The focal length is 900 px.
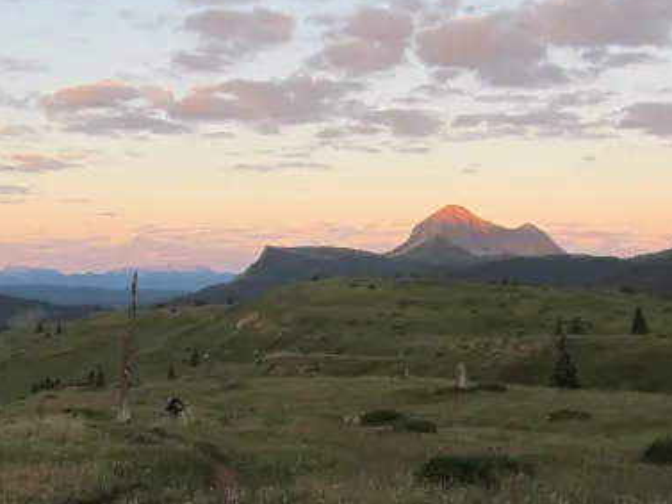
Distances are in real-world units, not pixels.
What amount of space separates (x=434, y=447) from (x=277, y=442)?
245 inches

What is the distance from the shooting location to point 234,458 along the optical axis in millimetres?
30400

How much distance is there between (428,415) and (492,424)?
422 cm

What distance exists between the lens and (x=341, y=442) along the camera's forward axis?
3449 cm

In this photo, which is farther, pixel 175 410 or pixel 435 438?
pixel 175 410

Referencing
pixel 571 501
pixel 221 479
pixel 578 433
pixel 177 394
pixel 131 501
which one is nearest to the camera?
pixel 571 501

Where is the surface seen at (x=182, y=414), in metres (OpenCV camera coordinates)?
(-8.59, 9.10, 49.36)

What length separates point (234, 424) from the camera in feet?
147

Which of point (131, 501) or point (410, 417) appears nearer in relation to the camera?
point (131, 501)

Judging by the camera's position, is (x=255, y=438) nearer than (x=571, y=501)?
No

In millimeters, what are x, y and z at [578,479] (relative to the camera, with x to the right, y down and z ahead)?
(5630, 5362, 21241)

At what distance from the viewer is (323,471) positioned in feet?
85.9

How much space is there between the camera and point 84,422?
45733 millimetres

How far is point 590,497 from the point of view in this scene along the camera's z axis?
17.2 metres

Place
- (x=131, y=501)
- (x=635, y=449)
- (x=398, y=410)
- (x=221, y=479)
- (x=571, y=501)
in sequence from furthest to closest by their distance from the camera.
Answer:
(x=398, y=410) → (x=635, y=449) → (x=221, y=479) → (x=131, y=501) → (x=571, y=501)

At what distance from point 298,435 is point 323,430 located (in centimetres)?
268

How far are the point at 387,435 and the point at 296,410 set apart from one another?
49.9 feet

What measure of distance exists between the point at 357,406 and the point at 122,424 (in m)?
13.8

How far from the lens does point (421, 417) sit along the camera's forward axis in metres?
44.3

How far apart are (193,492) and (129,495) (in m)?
1.90

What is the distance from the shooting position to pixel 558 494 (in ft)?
57.3

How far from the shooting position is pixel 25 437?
37.7m

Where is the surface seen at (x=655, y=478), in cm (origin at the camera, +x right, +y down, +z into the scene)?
(787, 565, 2268)
